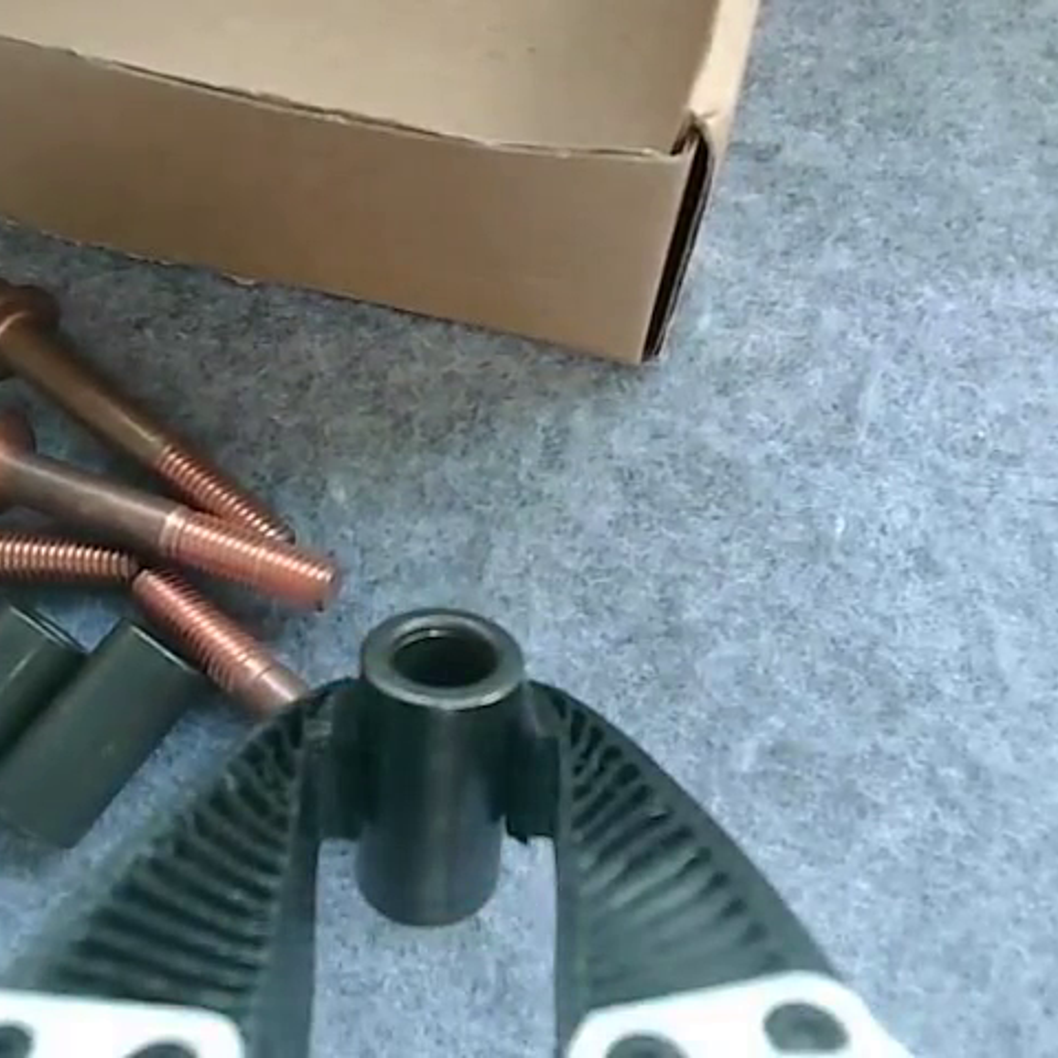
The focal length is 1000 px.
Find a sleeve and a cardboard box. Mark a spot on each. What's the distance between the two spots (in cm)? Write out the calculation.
Sleeve: at (428, 847), depth ≈ 11.9 cm
Cardboard box: at (274, 166), depth ≈ 14.2 cm
Difference in the image plane ≈ 9.2 cm
Depth difference = 14.2 - 11.9 = 2.3 cm
Straight-line distance = √(difference in the image plane² + depth difference²) = √(9.2² + 2.3²) = 9.5 cm
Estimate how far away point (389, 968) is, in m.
0.157
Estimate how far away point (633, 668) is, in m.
0.171
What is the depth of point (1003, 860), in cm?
16.2
